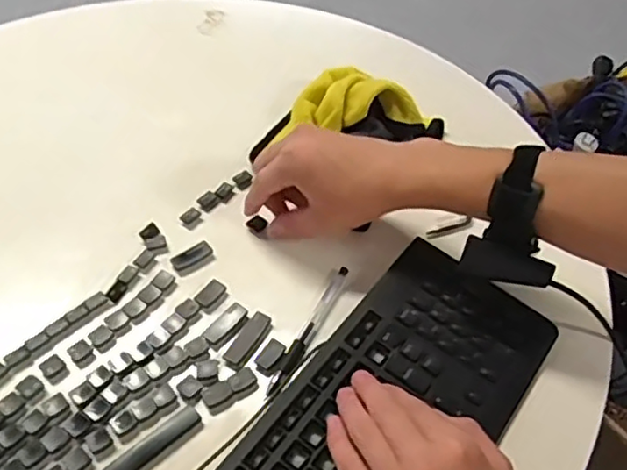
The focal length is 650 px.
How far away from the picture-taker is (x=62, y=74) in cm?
73.7

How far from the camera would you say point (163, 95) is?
28.38 inches

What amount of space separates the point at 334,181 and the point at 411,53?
1.093 feet

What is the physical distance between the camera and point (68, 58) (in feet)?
2.480

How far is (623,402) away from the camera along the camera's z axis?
79.1 cm

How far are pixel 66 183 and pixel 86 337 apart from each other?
187 millimetres

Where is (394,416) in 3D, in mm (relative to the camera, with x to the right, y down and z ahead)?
(54, 119, 419)

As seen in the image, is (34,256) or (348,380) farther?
(34,256)

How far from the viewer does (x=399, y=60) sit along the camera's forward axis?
30.80 inches

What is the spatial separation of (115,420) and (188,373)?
0.059m

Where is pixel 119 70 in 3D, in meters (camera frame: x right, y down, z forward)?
(-0.210, -0.181, 0.747)

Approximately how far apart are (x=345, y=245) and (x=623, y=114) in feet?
2.541

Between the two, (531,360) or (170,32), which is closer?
(531,360)

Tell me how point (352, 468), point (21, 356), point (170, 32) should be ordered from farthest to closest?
point (170, 32) → point (21, 356) → point (352, 468)

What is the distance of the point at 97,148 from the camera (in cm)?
67.3

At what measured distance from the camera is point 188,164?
25.50 inches

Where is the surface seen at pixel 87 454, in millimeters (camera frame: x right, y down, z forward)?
(-154, 152, 460)

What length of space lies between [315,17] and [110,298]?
1.477 feet

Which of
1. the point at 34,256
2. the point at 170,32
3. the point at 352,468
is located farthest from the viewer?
the point at 170,32

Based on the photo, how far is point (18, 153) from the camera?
0.678m

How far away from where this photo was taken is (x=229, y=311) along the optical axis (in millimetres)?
528

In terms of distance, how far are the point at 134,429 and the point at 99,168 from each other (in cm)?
28.2

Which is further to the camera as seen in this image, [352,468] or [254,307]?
[254,307]
